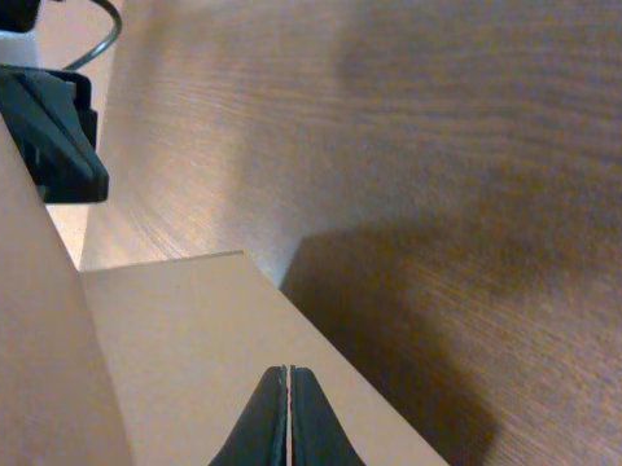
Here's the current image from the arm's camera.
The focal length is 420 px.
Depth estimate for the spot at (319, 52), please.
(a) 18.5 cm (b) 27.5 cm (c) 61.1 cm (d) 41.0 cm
b
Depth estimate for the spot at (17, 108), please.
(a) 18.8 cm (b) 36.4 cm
a
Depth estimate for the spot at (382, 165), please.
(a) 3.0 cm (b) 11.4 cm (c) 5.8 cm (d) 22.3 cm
d
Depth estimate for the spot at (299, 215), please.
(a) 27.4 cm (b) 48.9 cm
a
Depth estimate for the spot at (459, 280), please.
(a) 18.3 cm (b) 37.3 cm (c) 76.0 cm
a
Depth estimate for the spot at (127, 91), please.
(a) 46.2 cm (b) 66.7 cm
b
